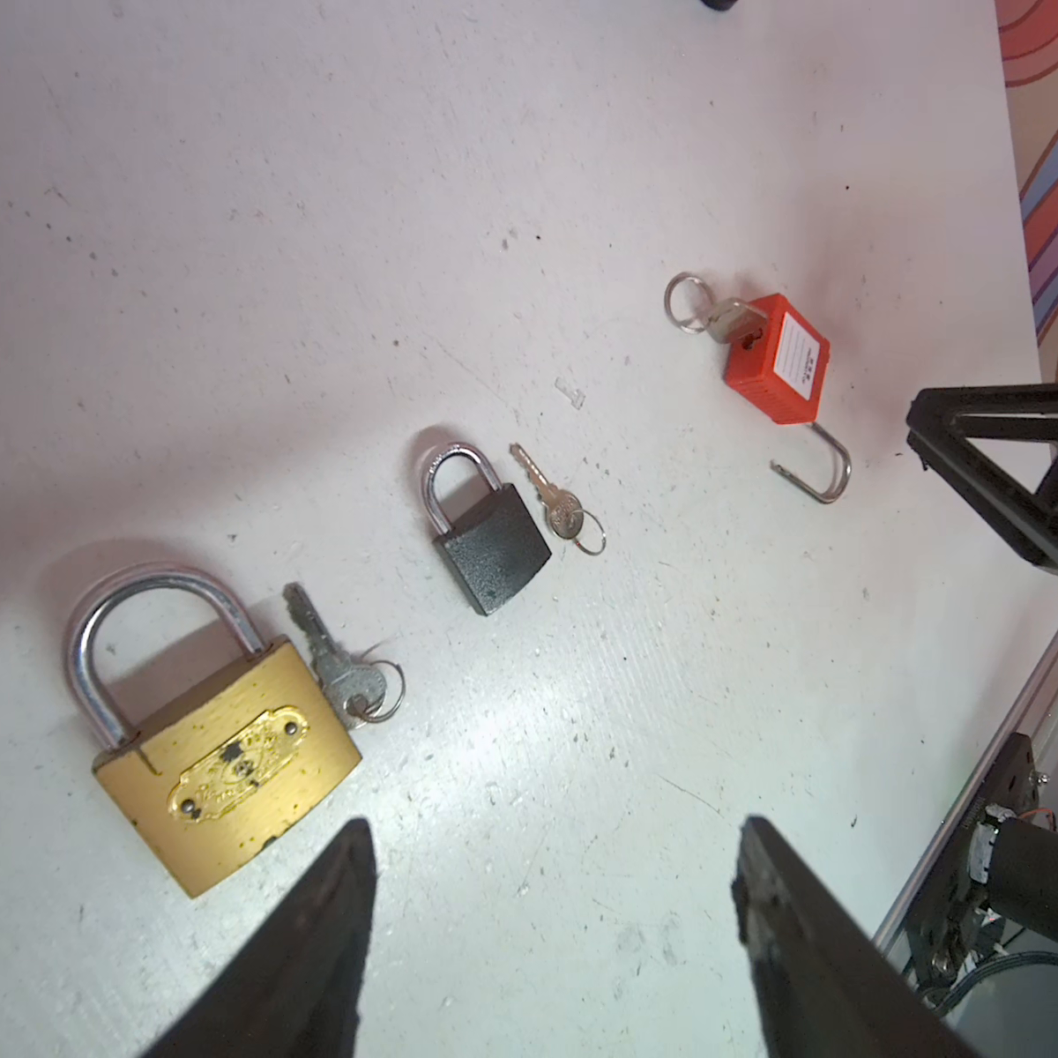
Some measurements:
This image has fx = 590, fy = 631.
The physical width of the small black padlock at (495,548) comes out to 3.1 cm.
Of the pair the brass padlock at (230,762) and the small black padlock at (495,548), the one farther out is the small black padlock.
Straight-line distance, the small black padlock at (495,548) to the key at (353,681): 5.6 cm.
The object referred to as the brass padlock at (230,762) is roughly 7.1 cm long.
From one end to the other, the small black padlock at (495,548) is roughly 5.0 cm.
